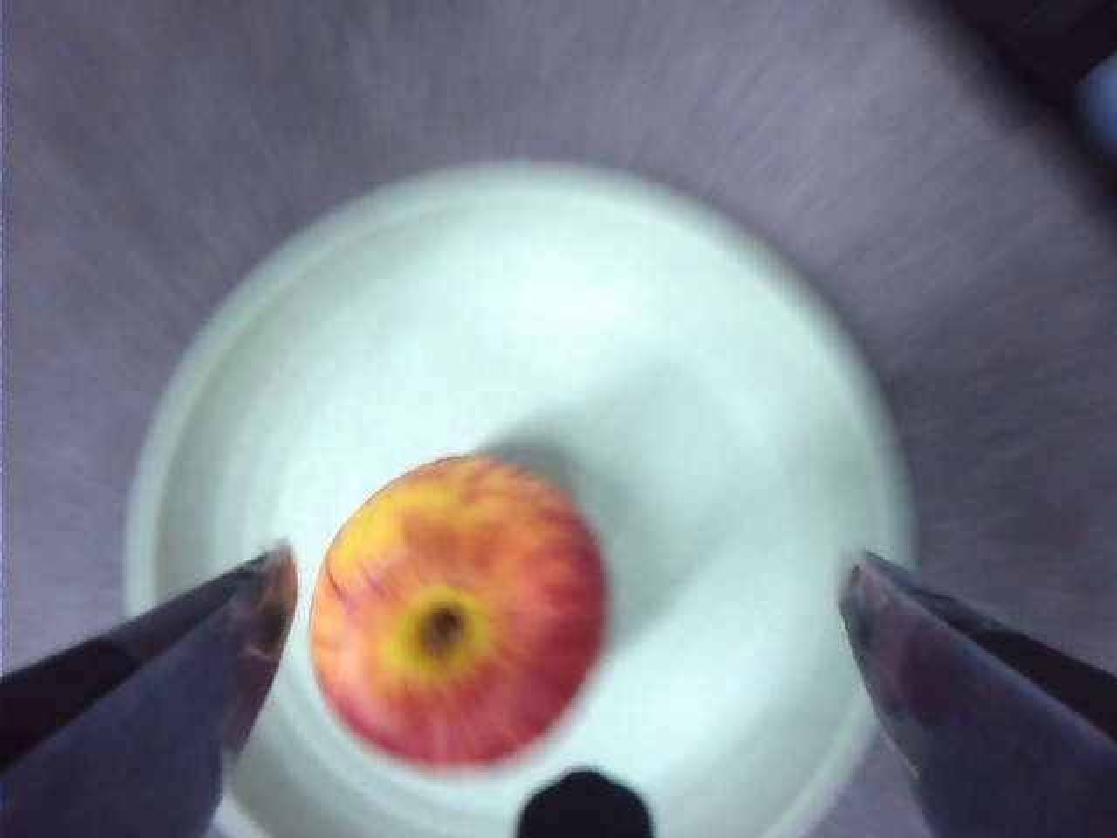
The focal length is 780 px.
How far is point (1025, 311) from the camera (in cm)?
23.4
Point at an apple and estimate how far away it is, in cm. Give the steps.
Pixel: (459, 606)
Edges: (387, 752), (528, 471)
Size in pixels = √((528 - 387)² + (752 - 471)²) = 314 px
Physical size ≈ 6.4 cm
Distance from the camera = focal length · physical size / size in pixels = 780 · 6.4 / 314 = 15.9 cm
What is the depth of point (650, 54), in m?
0.235
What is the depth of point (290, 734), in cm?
21.2
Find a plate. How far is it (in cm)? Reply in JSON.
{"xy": [571, 322], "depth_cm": 22.3}
